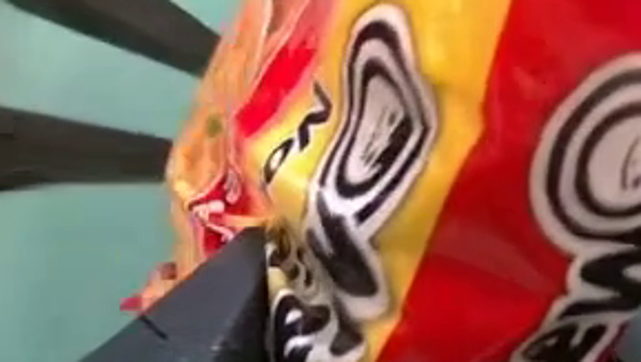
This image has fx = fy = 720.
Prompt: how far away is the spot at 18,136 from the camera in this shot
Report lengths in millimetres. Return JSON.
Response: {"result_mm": 135}

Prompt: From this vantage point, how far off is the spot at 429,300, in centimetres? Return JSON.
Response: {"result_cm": 6.8}

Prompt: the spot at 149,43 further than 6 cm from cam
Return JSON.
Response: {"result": true}

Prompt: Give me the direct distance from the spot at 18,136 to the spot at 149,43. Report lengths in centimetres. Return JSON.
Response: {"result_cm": 3.1}

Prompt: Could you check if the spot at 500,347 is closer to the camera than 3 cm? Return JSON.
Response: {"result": false}

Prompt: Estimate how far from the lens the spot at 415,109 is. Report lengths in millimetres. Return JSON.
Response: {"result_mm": 66}

